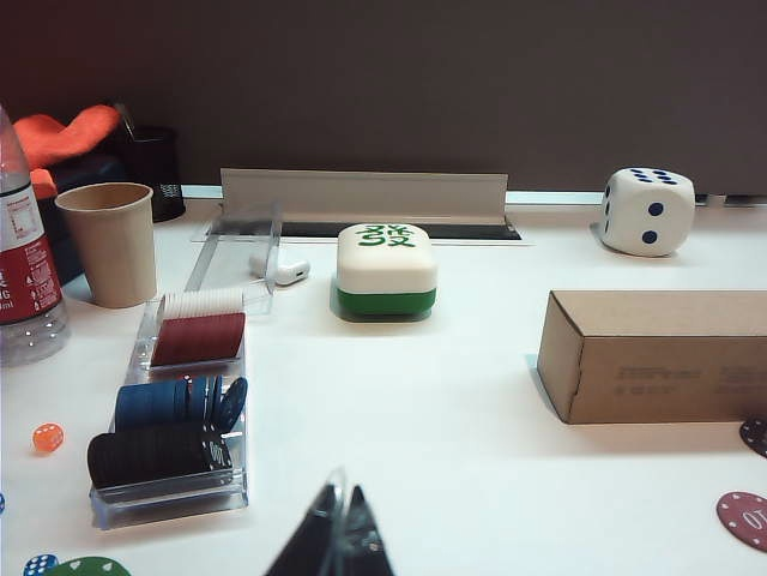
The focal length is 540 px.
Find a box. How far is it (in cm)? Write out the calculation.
Pixel: (627, 357)
Edge pixels: (651, 292), (651, 421)
Size in pixels = 421 - 292 = 129 px
Real size: about 8.8 cm
Distance = focal length * real size / size in pixels = 540 * 8.8 / 129 = 36.8 cm
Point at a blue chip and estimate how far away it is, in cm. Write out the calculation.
Pixel: (233, 402)
Edge pixels: (218, 430), (245, 380)
Size in pixels = sqrt((245 - 218)^2 + (430 - 380)^2) = 57 px
Real size: about 3.3 cm
Distance = focal length * real size / size in pixels = 540 * 3.3 / 57 = 31.3 cm
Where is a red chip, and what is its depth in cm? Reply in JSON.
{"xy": [741, 510], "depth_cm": 29.9}
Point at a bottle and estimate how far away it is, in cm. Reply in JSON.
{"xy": [32, 312], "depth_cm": 39.0}
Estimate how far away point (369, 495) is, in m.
0.303
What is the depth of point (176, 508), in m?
0.284
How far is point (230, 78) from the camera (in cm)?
66.7
